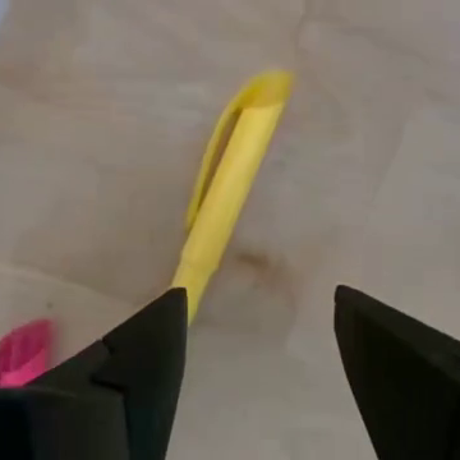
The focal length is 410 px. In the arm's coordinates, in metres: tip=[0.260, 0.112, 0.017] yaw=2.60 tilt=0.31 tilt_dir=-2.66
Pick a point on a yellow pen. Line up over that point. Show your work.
Yellow pen: pixel (257, 104)
Going straight down, the gripper lands at: (240, 283)
Error right in the picture ≈ 0.004 m
Error up in the picture ≈ 0.056 m
Picture right, in the arm's axes = (cos(yaw), sin(yaw)) = (cos(2.60), sin(2.60)) = (-0.857, 0.516)
Picture up, in the arm's axes = (-sin(yaw), cos(yaw)) = (-0.516, -0.857)
Move = error right × picture right + error up × picture up = 0.004 × (-0.857, 0.516) + 0.056 × (-0.516, -0.857) = (-0.032, -0.046) m
Goal = tip + move = (0.260, 0.112) + (-0.032, -0.046) = (0.228, 0.066) m
Distance to move = √((-0.032)² + (-0.046)²) = 0.056 m
Lined up before moving (within 0.02 m)? 0.056 ≥ 0.02, so no
